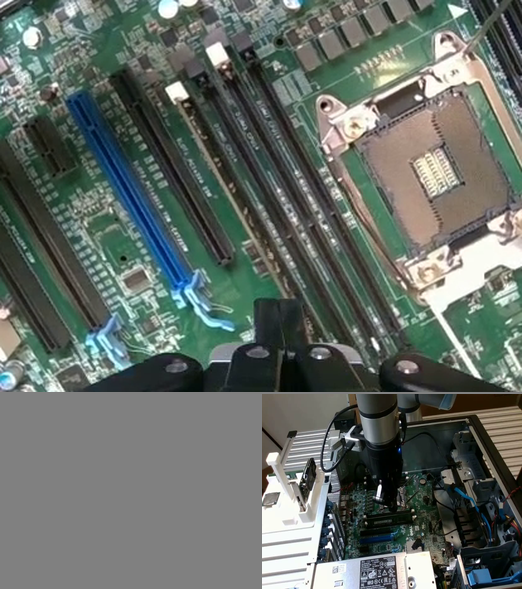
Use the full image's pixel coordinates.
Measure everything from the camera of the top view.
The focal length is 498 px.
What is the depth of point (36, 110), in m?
0.209
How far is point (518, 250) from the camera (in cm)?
20.4
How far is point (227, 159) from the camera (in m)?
0.210
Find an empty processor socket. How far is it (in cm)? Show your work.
Position in the image: (441, 174)
Opposite edges: (407, 114), (469, 231)
Size in the image = √((469 − 407)² + (231 − 114)²) = 132 px
Real size ≈ 5.7 cm
Distance = focal length × real size / size in the image = 498 × 5.7 / 132 = 21.5 cm
